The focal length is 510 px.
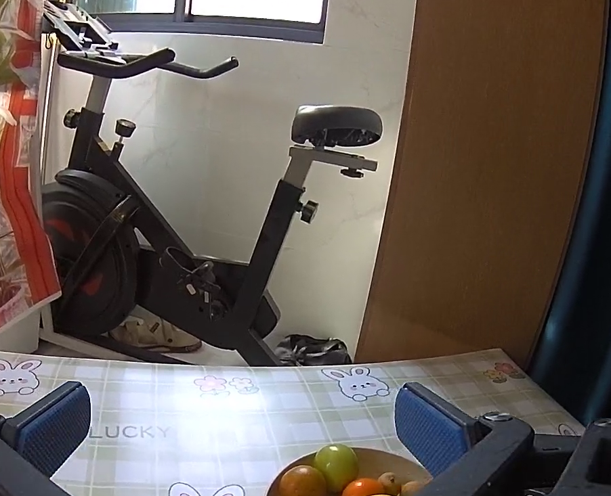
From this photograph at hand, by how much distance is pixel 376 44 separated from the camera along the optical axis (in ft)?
4.225

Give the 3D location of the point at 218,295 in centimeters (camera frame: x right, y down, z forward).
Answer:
(-22.0, 12.0, 127.0)

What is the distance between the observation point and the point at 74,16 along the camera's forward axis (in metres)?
1.159

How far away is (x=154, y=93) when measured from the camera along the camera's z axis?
1440mm

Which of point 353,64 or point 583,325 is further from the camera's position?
point 353,64

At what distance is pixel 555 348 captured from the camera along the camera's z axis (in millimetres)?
757

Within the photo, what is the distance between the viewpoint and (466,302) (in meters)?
0.810

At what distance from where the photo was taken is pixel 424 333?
0.843 m

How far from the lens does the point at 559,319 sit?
2.473 ft

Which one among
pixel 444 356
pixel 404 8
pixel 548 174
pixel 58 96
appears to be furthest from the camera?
pixel 58 96

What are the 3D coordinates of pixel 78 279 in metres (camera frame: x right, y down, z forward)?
(-0.621, 0.083, 1.298)

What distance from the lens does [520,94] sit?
27.37 inches

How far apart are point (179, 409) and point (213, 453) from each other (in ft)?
0.275

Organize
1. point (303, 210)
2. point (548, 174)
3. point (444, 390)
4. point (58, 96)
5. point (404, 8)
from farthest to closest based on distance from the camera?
point (58, 96) > point (404, 8) > point (303, 210) > point (548, 174) > point (444, 390)

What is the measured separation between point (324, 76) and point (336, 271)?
0.555m

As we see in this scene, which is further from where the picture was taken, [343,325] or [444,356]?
[343,325]

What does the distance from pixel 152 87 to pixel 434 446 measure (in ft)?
4.931

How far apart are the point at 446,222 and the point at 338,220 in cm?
66.9

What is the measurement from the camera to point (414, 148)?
75.8cm

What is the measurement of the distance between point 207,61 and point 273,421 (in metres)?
1.117

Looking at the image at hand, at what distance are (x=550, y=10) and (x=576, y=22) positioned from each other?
0.045m

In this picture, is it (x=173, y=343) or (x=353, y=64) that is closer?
(x=353, y=64)

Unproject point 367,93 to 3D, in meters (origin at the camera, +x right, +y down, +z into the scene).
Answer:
(0.173, -0.415, 1.323)
